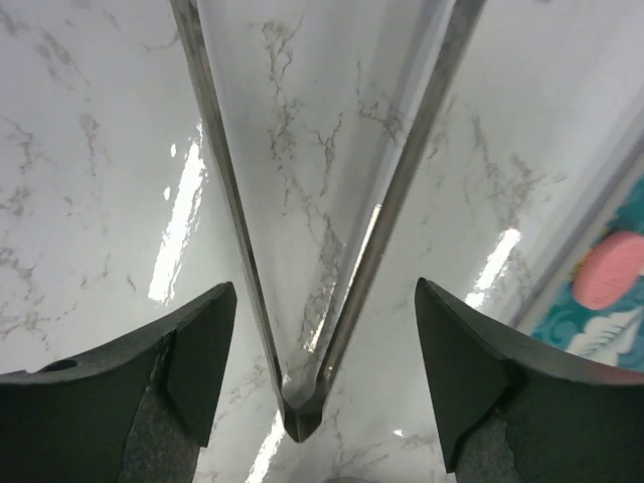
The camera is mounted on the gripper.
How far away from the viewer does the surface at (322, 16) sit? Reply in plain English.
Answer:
The camera is 6.3 inches from the surface at (322, 16).
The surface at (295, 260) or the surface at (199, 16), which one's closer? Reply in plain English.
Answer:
The closer one is the surface at (199, 16).
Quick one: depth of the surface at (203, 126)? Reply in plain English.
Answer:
I'd say 6.6 inches.
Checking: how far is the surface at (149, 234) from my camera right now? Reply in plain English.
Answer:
7.2 inches or so.
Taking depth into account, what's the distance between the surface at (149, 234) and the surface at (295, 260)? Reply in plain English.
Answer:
Straight line: 2.7 inches.
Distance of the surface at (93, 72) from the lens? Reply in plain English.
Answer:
That's 6.1 inches.
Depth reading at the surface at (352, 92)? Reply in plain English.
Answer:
Somewhere near 6.7 inches.
